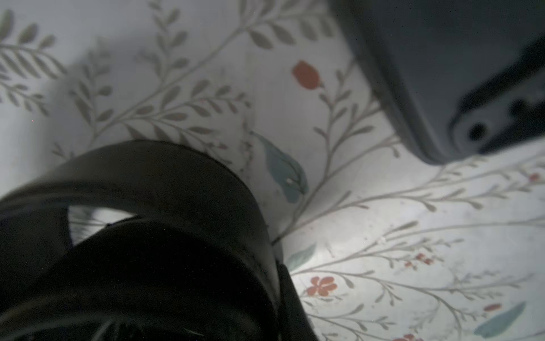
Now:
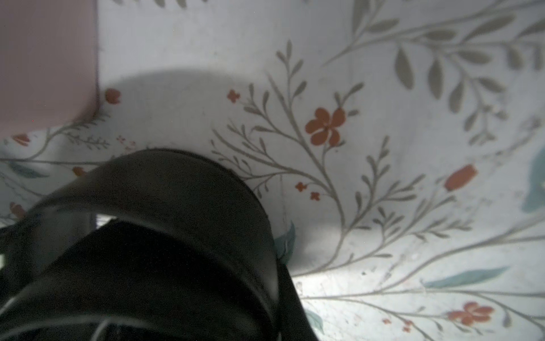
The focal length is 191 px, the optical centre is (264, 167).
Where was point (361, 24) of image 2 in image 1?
[92, 117]
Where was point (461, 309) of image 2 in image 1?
[311, 284]
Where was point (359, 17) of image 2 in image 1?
[87, 113]
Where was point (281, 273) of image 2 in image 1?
on the gripper
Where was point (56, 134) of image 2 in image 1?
out of view
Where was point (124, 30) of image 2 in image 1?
out of view
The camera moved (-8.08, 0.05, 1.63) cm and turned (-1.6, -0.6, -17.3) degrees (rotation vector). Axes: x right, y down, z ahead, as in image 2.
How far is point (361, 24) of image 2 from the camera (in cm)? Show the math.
In image 1: (92, 117)
Lens distortion: small, but non-square pixels can throw off triangulation
Depth by eye ≈ 5.3 cm
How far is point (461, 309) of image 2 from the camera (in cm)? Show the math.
In image 1: (311, 284)
Lens distortion: small, but non-square pixels can throw off triangulation
Depth by eye ≈ 8.6 cm
